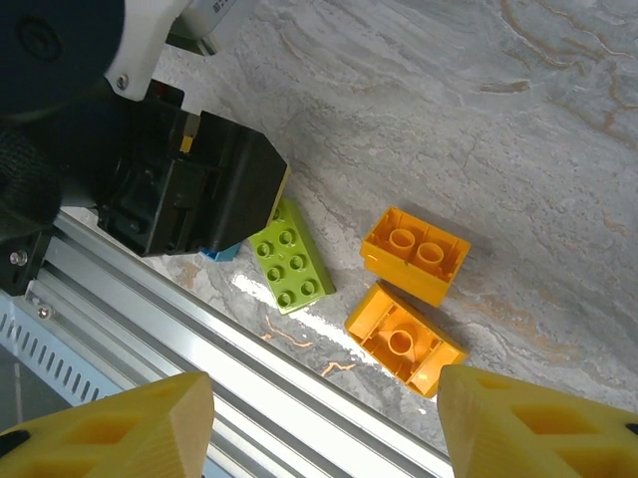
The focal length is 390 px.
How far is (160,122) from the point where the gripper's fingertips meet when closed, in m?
0.110

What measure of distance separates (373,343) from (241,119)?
6.71 inches

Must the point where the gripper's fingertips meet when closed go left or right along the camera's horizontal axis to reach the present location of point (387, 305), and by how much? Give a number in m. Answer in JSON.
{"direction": "right", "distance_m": 0.035}

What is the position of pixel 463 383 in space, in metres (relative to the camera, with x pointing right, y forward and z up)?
(0.029, 0.079, -0.030)

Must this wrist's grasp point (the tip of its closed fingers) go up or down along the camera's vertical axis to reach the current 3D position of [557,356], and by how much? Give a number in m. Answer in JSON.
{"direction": "down", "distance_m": 0.024}

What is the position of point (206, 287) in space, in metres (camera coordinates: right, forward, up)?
(-0.079, 0.270, -0.033)

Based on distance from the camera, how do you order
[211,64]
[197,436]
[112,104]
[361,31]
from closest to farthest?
1. [197,436]
2. [112,104]
3. [361,31]
4. [211,64]

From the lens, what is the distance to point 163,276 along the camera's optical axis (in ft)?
0.925

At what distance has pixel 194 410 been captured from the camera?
8.2 centimetres

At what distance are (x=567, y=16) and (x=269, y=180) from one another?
17.8cm

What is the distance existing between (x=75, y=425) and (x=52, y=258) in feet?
1.034

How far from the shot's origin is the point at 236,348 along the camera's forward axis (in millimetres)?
261

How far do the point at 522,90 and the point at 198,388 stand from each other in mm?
215

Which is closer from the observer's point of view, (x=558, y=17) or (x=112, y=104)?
(x=112, y=104)

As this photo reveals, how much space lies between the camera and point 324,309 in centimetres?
24.0

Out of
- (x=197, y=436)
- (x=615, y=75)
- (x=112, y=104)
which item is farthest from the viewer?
(x=615, y=75)

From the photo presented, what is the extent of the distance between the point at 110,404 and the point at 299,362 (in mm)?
180

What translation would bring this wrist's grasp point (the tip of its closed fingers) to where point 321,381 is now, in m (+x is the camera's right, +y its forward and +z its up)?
(0.000, 0.147, -0.053)

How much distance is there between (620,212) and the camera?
0.191 m

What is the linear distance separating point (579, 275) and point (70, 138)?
231 millimetres

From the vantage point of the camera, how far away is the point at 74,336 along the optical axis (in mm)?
310

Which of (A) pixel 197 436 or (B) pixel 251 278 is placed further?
(B) pixel 251 278

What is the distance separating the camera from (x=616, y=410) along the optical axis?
6.7 centimetres

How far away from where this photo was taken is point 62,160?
129 mm

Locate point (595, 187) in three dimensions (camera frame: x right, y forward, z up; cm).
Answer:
(13.9, 19.5, 2.6)

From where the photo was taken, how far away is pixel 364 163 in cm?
23.6

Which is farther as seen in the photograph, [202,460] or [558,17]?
[558,17]
